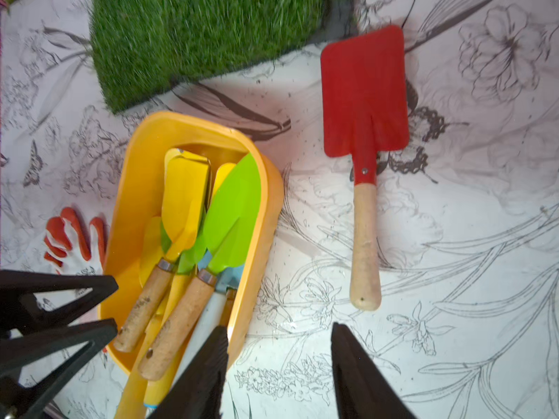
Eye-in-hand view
Give the 3D distance separating the red shovel @ (363, 98) and the spot at (518, 205). Round it. Reply in plain English. Straight-line distance, the red shovel @ (363, 98) to the spot at (518, 205): 13 cm.
Taking 30 cm as the threshold, is the red shovel @ (363, 98) beyond it from the camera? (Y/N) N
What's the depth to the spot at (447, 284)? Round it. Use a full sentence. Measured from the camera, the spot at (447, 284) is 18 cm away.
Determine whether the spot at (169, 23) is positioned at a distance of less than 49 cm from the camera. (Y/N) Y
Estimate how far from the lens the spot at (368, 65) is. Round it. Use a full sentence. From the lens, the spot at (368, 65) is about 19 cm away.
